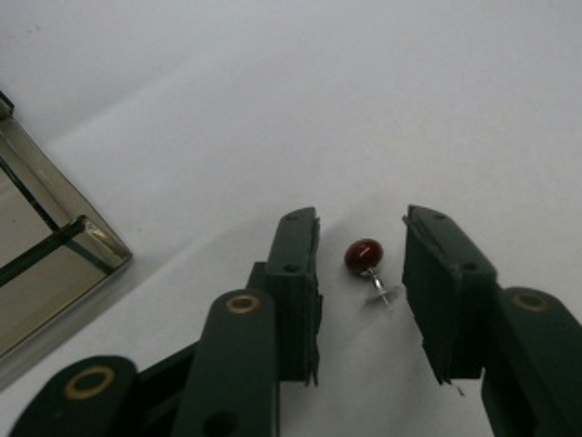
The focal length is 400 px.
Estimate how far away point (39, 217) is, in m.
0.114
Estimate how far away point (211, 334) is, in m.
0.061
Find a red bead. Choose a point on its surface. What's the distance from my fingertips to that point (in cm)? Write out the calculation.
Where the fingertips would meet: pixel (353, 245), depth ≈ 11.4 cm
Red bead: pixel (364, 254), depth ≈ 10.8 cm
Ahead = object depth − fingertip depth = 10.8 − 11.4 = -0.6 cm
Right of the fingertips ≈ 0.2 cm
Down from the fingertips ≈ 0.2 cm
Total distance = √(ahead² + right² + down²) = √((-0.6)² + 0.2² + 0.2²) = 0.7 cm
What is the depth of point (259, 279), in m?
0.080
